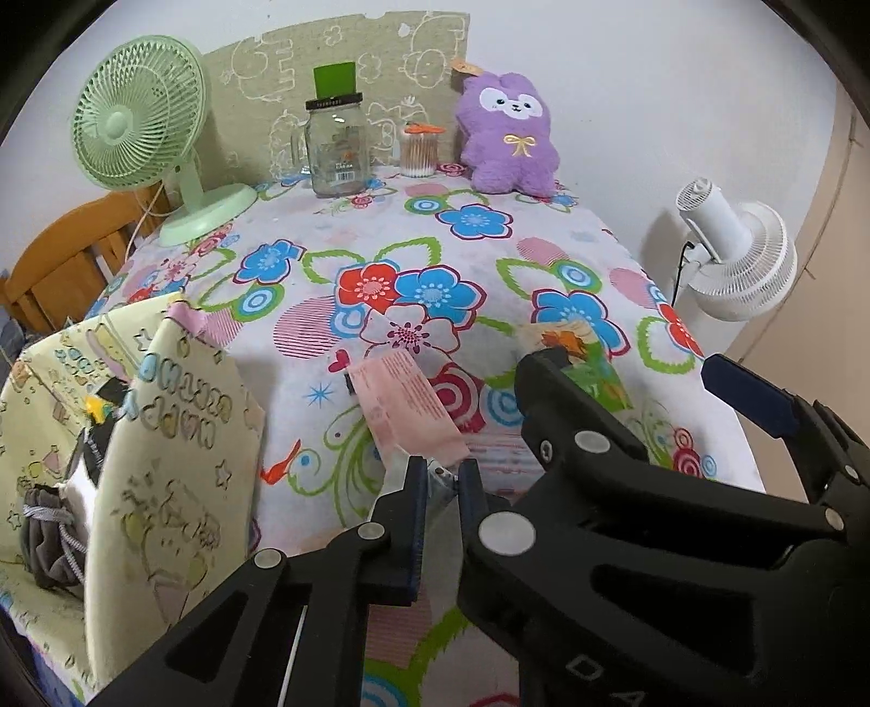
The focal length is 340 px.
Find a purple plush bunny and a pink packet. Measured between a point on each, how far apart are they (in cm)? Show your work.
Purple plush bunny: at (503, 116), depth: about 32.9 cm
Pink packet: at (403, 411), depth: about 16.7 cm
Difference across the image: about 37.1 cm
Depth difference = 32.9 - 16.7 = 16.2 cm
Straight-line distance = sqrt(difference across the image^2 + depth difference^2) = sqrt(37.1^2 + 16.2^2) = 40.5 cm
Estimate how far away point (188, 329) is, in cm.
10.4
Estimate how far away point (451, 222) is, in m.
0.32
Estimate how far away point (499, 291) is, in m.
0.25
